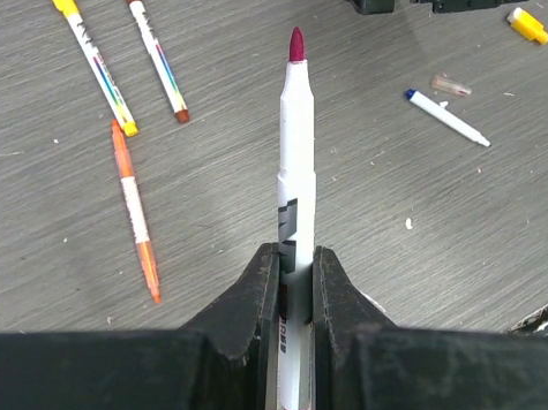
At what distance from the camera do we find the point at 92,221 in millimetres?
333

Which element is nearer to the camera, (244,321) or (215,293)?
(244,321)

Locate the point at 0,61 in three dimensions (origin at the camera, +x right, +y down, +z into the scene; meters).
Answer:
(-0.200, -0.105, 0.339)

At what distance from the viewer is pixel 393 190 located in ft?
1.189

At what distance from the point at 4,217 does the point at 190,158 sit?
5.37 inches

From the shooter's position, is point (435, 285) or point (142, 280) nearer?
point (142, 280)

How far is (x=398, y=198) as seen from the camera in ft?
1.188

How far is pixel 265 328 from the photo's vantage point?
0.087m

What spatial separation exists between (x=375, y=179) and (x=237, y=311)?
0.948 feet

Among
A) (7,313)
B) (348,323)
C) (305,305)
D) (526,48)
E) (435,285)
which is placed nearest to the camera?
(348,323)

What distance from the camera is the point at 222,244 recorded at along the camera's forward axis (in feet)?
1.123

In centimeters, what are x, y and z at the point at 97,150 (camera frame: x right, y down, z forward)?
(-13.0, -4.0, 34.0)

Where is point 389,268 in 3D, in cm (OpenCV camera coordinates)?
(9.2, 5.1, 35.4)

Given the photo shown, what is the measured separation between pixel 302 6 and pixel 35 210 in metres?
0.260

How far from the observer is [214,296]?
0.337 meters

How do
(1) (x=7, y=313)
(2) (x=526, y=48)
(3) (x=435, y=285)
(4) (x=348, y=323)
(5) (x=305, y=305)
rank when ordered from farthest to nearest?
(2) (x=526, y=48) > (3) (x=435, y=285) > (1) (x=7, y=313) > (5) (x=305, y=305) > (4) (x=348, y=323)

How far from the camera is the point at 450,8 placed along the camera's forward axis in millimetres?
264

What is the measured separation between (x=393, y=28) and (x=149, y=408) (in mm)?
401

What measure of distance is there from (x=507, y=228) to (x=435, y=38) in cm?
17.5

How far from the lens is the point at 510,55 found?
1.277 feet

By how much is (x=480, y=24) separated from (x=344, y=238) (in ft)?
0.755

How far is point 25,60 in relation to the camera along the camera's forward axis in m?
0.341

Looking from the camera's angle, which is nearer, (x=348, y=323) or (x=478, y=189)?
(x=348, y=323)
